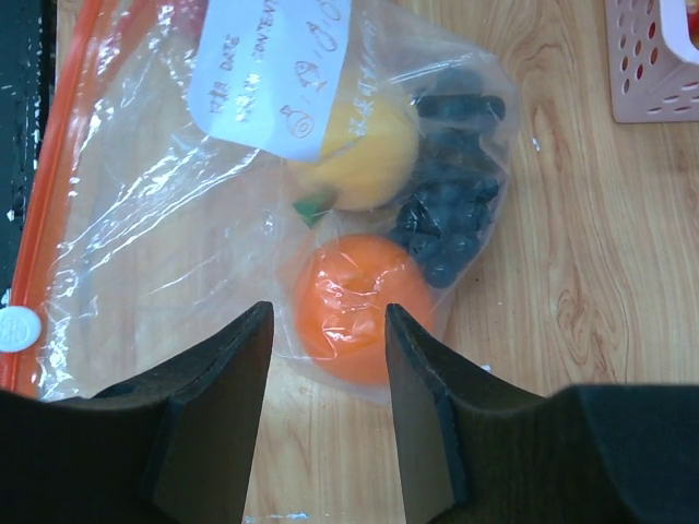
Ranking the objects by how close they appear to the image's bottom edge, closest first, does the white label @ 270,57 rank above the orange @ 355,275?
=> no
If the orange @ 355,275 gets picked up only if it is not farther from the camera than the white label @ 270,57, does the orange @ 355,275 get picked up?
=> no
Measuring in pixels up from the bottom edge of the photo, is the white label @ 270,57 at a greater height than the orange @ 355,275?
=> yes
